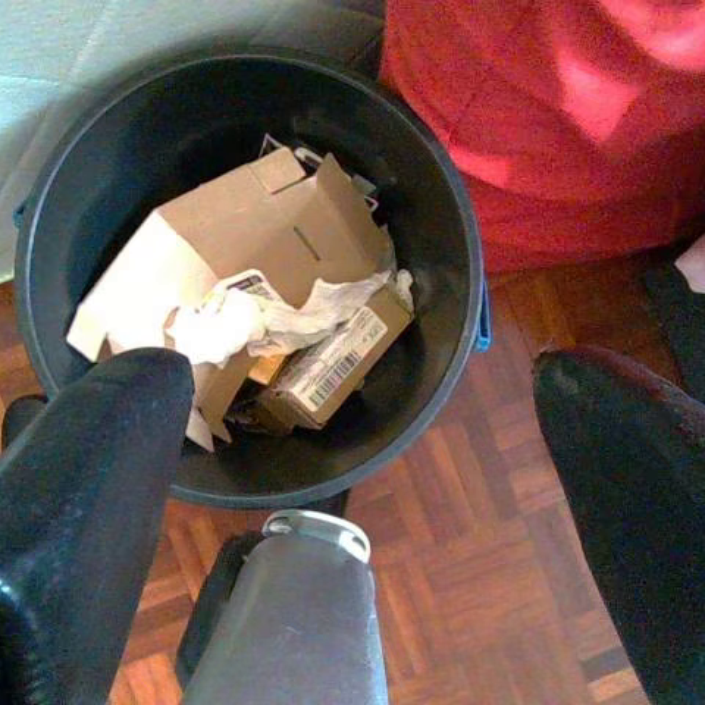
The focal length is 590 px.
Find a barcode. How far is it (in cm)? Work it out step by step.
Location: (342, 367)
Edge pixels: (312, 403), (356, 352)
Size in the image = sqrt((356 - 312)^2 + (403 - 352)^2) = 67 px
Actual size: about 5.6 cm
Depth = focal length * actual size / size in the image = 590 * 5.6 / 67 = 49.3 cm
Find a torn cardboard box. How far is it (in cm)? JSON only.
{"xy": [279, 223], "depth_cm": 46.6}
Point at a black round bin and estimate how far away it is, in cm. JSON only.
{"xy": [196, 116], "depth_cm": 42.2}
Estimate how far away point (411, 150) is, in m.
0.39
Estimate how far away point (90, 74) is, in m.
0.38
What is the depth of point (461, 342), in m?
0.37
